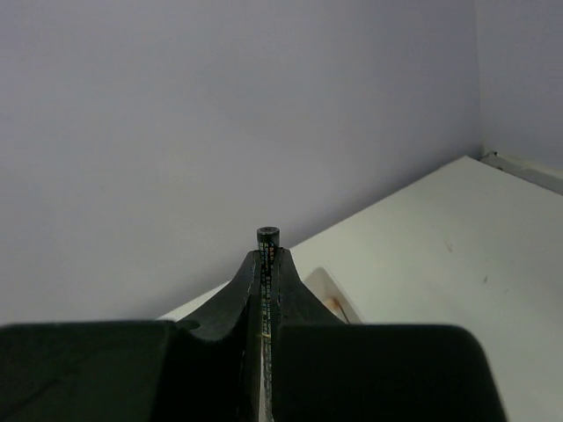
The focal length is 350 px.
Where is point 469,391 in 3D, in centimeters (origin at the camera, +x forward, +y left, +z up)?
(2.9, -1.6, -1.5)

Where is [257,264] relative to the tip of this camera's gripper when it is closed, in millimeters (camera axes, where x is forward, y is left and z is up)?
(-24, 4, 1)

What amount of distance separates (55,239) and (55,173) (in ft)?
0.259

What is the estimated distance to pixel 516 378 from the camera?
0.243 meters

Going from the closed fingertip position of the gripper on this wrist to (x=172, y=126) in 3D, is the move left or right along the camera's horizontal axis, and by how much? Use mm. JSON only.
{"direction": "left", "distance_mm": 111}

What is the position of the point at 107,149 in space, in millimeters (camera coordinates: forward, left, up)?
(356, 181, 67)

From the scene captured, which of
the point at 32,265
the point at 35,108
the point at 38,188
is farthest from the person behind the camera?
the point at 32,265

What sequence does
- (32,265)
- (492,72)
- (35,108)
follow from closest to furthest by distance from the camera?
(35,108) → (32,265) → (492,72)

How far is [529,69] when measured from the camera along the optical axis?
38.1 cm

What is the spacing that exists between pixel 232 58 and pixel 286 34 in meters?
0.061

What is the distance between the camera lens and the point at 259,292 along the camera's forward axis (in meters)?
0.098

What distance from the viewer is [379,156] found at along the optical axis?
457 millimetres

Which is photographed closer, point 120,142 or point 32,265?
point 120,142

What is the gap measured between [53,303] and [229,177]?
265mm

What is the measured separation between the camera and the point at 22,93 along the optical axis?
31.4 centimetres

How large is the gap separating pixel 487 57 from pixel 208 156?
0.359 meters

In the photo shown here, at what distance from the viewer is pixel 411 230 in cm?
40.3

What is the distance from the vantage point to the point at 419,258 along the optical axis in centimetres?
36.4

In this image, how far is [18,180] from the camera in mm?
345

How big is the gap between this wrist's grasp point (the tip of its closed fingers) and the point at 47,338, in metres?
0.118

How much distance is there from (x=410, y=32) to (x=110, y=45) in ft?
1.044

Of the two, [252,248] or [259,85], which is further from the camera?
[252,248]

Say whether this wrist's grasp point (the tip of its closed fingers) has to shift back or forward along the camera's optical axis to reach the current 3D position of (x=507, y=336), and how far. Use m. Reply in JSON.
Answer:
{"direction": "forward", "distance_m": 0.120}

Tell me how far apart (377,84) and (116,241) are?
35.9cm

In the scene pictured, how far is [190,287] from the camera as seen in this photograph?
18.22 inches

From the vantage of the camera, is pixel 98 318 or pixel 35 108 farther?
pixel 98 318

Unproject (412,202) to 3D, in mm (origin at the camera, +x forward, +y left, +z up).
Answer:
(441, -164, 14)
